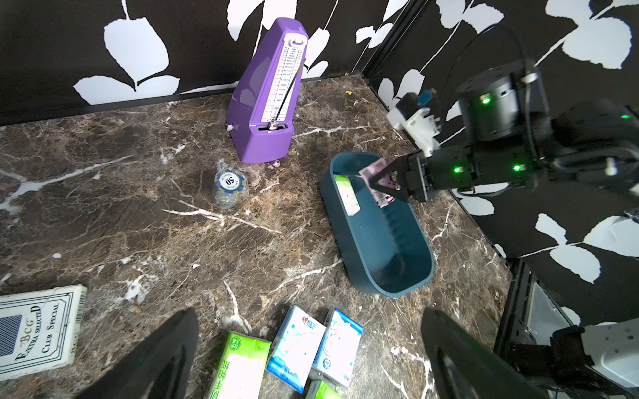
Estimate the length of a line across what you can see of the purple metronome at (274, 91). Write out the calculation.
Physical span ≈ 9.8 cm
Edge pixels: (237, 85), (297, 95)
Apparent span = √((297 − 237)² + (95 − 85)²) = 61 px
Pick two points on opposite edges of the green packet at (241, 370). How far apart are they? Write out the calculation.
Physical span ≈ 5.1 cm
Edge pixels: (218, 364), (262, 377)
Apparent span = √((262 − 218)² + (377 − 364)²) = 46 px
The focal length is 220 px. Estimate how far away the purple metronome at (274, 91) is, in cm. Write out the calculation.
Depth = focal length × physical span / apparent span = 220 × 9.8 / 61 = 35.3 cm
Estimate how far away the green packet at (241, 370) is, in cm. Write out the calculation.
Depth = focal length × physical span / apparent span = 220 × 5.1 / 46 = 24.4 cm
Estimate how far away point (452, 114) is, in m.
0.661
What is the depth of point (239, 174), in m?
0.326
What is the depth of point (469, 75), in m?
0.603
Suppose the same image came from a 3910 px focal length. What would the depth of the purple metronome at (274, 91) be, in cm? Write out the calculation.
Depth = focal length × physical span / apparent span = 3910 × 9.8 / 61 = 628.2 cm
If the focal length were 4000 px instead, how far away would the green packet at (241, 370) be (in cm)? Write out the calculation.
Depth = focal length × physical span / apparent span = 4000 × 5.1 / 46 = 443.5 cm
